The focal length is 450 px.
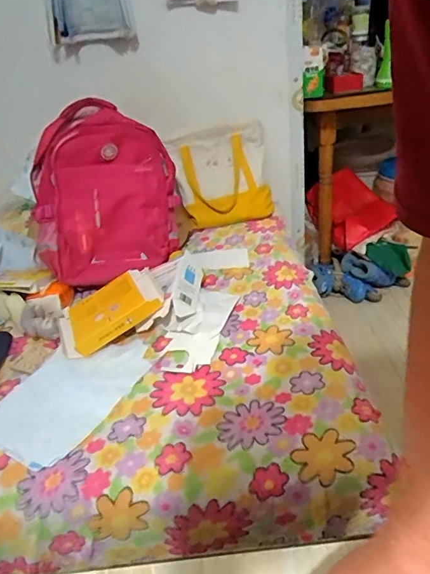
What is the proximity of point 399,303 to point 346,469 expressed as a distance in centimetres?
126.5

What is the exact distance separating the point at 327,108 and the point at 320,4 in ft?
2.13

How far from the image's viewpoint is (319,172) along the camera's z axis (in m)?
1.74

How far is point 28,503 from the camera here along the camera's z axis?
716mm

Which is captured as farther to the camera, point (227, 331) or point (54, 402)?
point (227, 331)

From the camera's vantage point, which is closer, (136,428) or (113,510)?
(113,510)

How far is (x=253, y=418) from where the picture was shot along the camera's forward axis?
2.589 feet

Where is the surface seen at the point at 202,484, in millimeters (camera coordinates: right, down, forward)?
(-20, 310, 714)

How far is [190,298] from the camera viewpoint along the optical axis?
1027 mm

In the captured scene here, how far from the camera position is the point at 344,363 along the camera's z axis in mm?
899

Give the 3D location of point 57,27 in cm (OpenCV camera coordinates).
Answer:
(-42.7, -70.3, 123.0)

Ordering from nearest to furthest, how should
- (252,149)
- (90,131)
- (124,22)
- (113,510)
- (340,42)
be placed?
(113,510), (90,131), (124,22), (252,149), (340,42)

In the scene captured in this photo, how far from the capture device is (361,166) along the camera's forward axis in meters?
2.14

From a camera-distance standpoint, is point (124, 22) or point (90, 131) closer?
point (90, 131)

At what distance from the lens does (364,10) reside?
1.59 m

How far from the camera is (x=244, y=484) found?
0.71 metres

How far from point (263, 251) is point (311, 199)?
2.391ft

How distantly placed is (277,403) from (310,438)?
0.298 feet

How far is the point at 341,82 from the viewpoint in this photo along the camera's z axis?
1484 mm

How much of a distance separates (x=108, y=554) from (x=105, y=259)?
68.2 centimetres

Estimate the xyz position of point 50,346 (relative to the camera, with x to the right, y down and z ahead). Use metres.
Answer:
(-0.375, 0.136, 1.033)

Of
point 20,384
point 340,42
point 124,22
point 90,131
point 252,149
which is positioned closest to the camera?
point 20,384

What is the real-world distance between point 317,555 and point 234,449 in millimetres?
325
